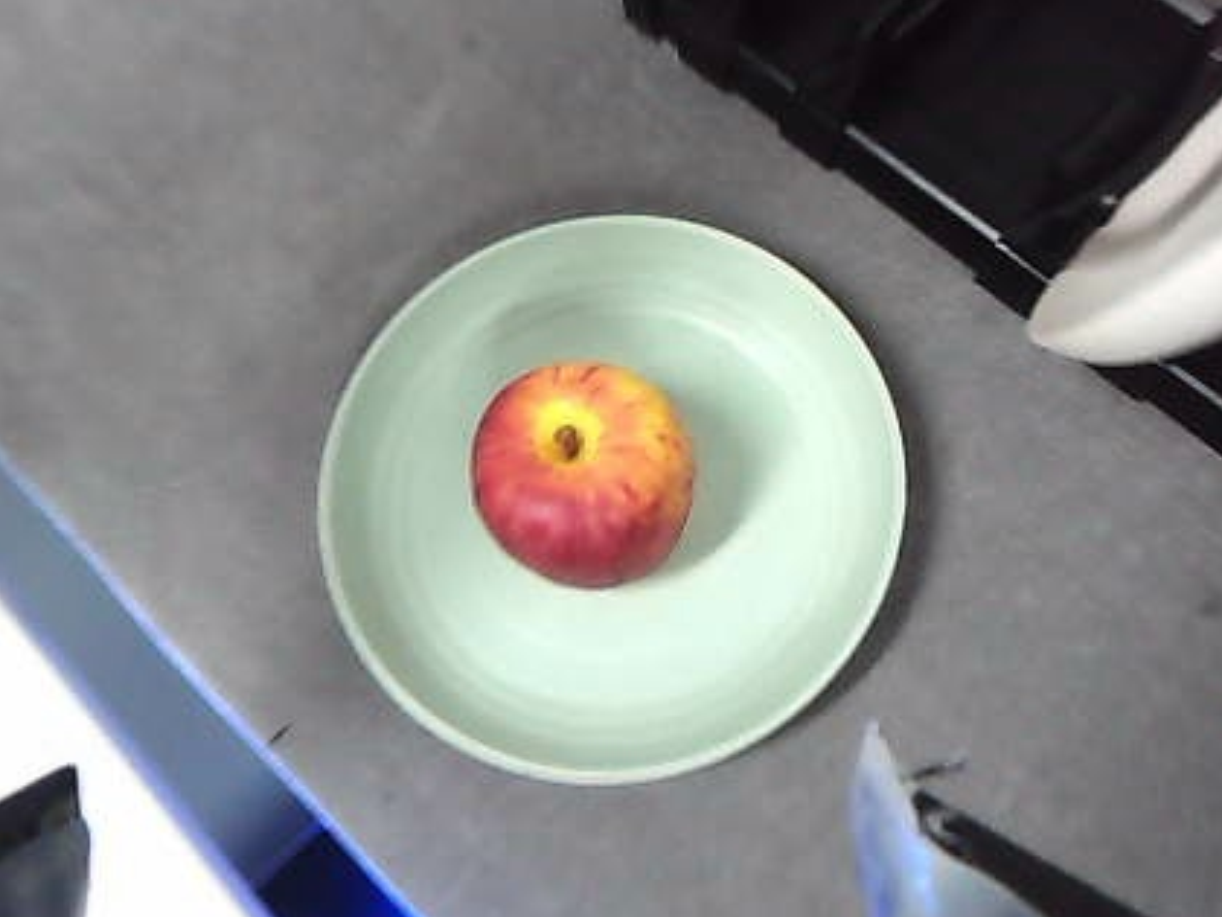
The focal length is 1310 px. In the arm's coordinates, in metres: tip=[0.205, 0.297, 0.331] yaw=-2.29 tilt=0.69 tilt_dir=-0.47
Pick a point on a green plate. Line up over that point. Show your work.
Green plate: pixel (656, 676)
Going straight down, the gripper lands at: (658, 904)
Offset right in the picture ~ 0.002 m
Offset up in the picture ~ 0.074 m
Picture right, in the arm's axes = (cos(yaw), sin(yaw)) = (cos(-2.29), sin(-2.29)) = (-0.659, -0.752)
Picture up, in the arm's axes = (-sin(yaw), cos(yaw)) = (0.752, -0.659)
Move = offset right * picture right + offset up * picture up = 0.002 * (-0.659, -0.752) + 0.074 * (0.752, -0.659) = (0.054, -0.050) m
Goal = tip + move = (0.205, 0.297) + (0.054, -0.050) = (0.259, 0.247) m
Distance to move = sqrt(0.054**2 + (-0.050)**2) = 0.074 m
Lined up before the move (within 0.02 m)? 0.074 >= 0.02, so no
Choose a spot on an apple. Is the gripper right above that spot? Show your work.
Apple: pixel (580, 443)
Going straight down, the gripper lands at: (658, 904)
Offset right in the picture ~ -0.016 m
Offset up in the picture ~ 0.134 m
Picture right, in the arm's axes = (cos(yaw), sin(yaw)) = (cos(-2.29), sin(-2.29)) = (-0.659, -0.752)
Picture up, in the arm's axes = (-sin(yaw), cos(yaw)) = (0.752, -0.659)
Move = offset right * picture right + offset up * picture up = -0.016 * (-0.659, -0.752) + 0.134 * (0.752, -0.659) = (0.111, -0.076) m
Goal = tip + move = (0.205, 0.297) + (0.111, -0.076) = (0.316, 0.221) m
Distance to move = sqrt(0.111**2 + (-0.076)**2) = 0.135 m
Lined up (within 0.02 m)? 0.135 >= 0.02, so no
